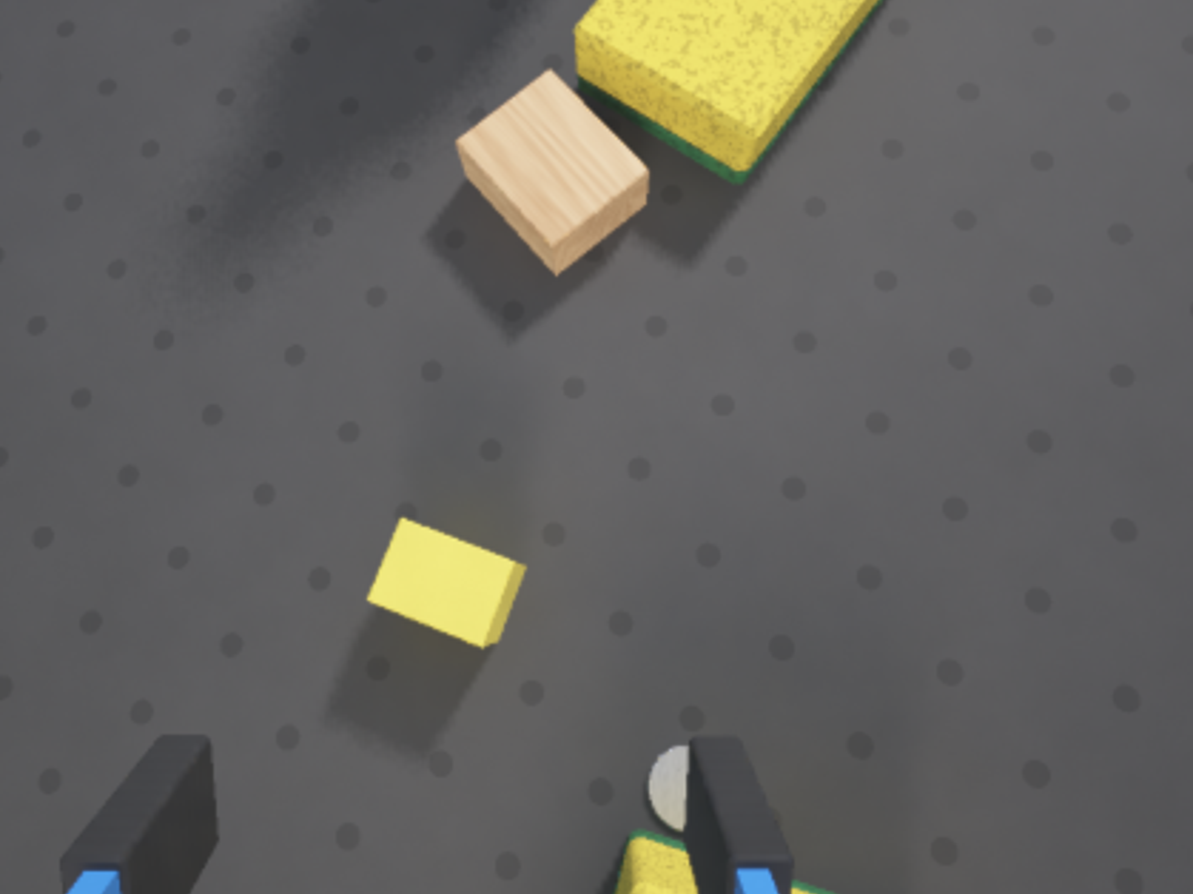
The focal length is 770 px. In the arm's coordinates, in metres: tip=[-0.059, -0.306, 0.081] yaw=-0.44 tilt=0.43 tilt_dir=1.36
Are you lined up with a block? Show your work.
Block: at (448, 585)
Going straight down, the gripper lands at: (529, 695)
Offset right in the picture ≈ -0.017 m
Offset up in the picture ≈ 0.027 m
Picture right, in the arm's axes = (cos(yaw), sin(yaw)) = (cos(-0.44), sin(-0.44)) = (0.905, -0.426)
Picture up, in the arm's axes = (-sin(yaw), cos(yaw)) = (0.426, 0.905)
Move = offset right × picture right + offset up × picture up = -0.017 × (0.905, -0.426) + 0.027 × (0.426, 0.905) = (-0.004, 0.032) m
New position = tip + move = (-0.059, -0.306) + (-0.004, 0.032) = (-0.063, -0.274) m
Length of the move = √((-0.004)² + 0.032²) = 0.032 m
Lined up (within 0.02 m)? 0.032 ≥ 0.02, so no
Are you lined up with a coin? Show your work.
Coin: at (670, 787)
Going straight down, the gripper lands at: (529, 695)
Offset right in the picture ≈ 0.035 m
Offset up in the picture ≈ -0.021 m
Picture right, in the arm's axes = (cos(yaw), sin(yaw)) = (cos(-0.44), sin(-0.44)) = (0.905, -0.426)
Picture up, in the arm's axes = (-sin(yaw), cos(yaw)) = (0.426, 0.905)
Move = offset right × picture right + offset up × picture up = 0.035 × (0.905, -0.426) + (-0.021) × (0.426, 0.905) = (0.023, -0.034) m
New position = tip + move = (-0.059, -0.306) + (0.023, -0.034) = (-0.036, -0.340) m
Length of the move = √(0.023² + (-0.034)²) = 0.041 m
Lined up (within 0.02 m)? 0.041 ≥ 0.02, so no
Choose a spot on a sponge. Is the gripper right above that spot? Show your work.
Sponge: at (744, 9)
Going straight down, the gripper lands at: (529, 695)
Offset right in the picture ≈ 0.058 m
Offset up in the picture ≈ 0.181 m
Picture right, in the arm's axes = (cos(yaw), sin(yaw)) = (cos(-0.44), sin(-0.44)) = (0.905, -0.426)
Picture up, in the arm's axes = (-sin(yaw), cos(yaw)) = (0.426, 0.905)
Move = offset right × picture right + offset up × picture up = 0.058 × (0.905, -0.426) + 0.181 × (0.426, 0.905) = (0.130, 0.139) m
New position = tip + move = (-0.059, -0.306) + (0.130, 0.139) = (0.071, -0.167) m
Length of the move = √(0.130² + 0.139²) = 0.190 m
Lined up (within 0.02 m)? 0.190 ≥ 0.02, so no
